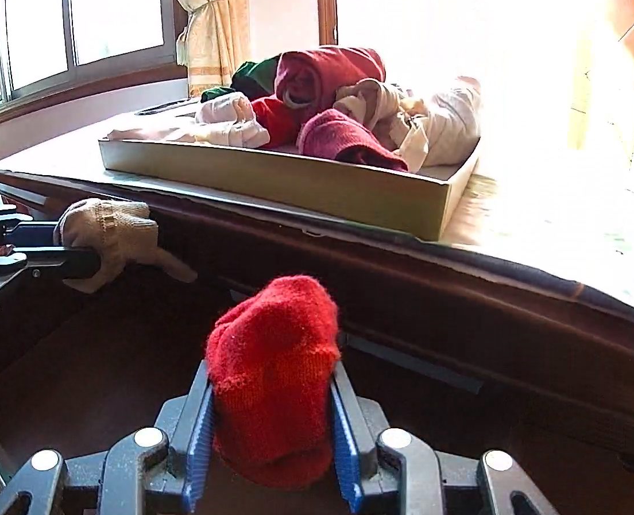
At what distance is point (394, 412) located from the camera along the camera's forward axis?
238mm

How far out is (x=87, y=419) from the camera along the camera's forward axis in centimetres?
21.5

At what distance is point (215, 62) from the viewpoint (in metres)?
1.050

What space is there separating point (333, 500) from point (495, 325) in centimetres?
14.1

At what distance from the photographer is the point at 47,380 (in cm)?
23.9

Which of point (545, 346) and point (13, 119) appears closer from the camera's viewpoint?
point (545, 346)

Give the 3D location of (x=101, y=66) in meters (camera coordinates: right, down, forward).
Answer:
(-0.879, -0.845, 1.142)

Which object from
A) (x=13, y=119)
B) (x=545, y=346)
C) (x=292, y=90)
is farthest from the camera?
(x=13, y=119)

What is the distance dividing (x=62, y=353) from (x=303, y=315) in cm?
29.7

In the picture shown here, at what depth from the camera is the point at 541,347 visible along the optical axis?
140mm

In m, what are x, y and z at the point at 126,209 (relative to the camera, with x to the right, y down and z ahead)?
(-0.125, -0.034, 0.210)

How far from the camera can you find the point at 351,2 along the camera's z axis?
1.057 m

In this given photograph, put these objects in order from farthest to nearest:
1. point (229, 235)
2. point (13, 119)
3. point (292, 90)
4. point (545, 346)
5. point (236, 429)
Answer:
point (13, 119)
point (292, 90)
point (229, 235)
point (545, 346)
point (236, 429)

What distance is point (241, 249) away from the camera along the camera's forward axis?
192 millimetres

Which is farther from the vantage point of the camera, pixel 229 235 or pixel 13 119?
pixel 13 119

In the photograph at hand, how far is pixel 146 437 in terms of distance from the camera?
70 mm

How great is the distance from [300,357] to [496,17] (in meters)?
1.470

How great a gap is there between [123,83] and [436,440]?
1.513 m

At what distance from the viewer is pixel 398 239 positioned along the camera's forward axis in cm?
15.9

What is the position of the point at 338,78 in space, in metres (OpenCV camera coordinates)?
(0.021, -0.145, 0.261)

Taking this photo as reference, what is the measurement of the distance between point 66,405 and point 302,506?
0.685 feet

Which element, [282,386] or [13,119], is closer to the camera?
[282,386]

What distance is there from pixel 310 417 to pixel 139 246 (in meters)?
0.170
